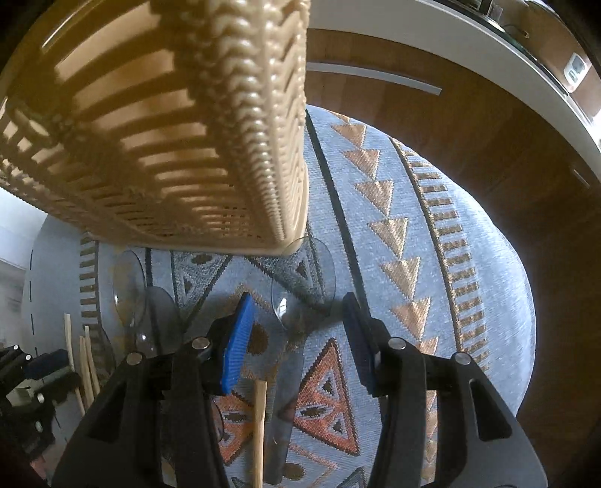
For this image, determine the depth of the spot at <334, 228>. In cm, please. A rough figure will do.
The estimated depth of the spot at <334, 228> from the camera is 15 centimeters.
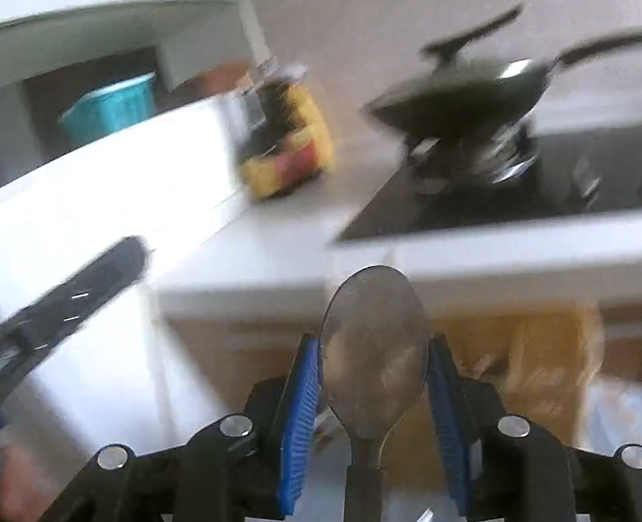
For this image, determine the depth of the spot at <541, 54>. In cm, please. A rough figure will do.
The estimated depth of the spot at <541, 54> from the camera is 71 centimeters.
